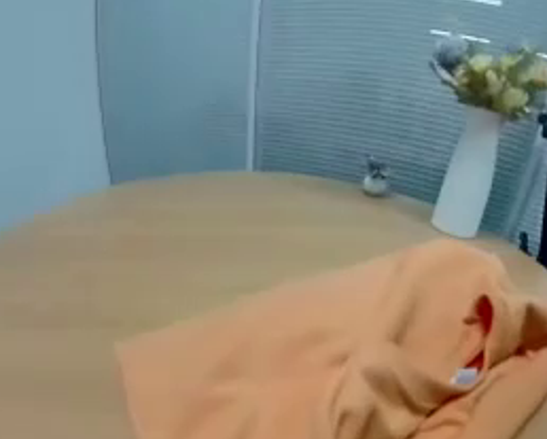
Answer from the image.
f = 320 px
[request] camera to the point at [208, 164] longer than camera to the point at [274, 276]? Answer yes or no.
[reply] Yes
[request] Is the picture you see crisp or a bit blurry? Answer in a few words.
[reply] A bit blurry
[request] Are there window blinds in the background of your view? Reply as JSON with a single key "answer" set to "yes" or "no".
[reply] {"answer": "yes"}
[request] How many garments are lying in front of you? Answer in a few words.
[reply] Just one
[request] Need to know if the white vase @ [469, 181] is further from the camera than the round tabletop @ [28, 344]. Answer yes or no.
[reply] Yes
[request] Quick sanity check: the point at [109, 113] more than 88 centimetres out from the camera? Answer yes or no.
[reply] Yes
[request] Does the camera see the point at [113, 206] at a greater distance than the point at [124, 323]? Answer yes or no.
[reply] Yes
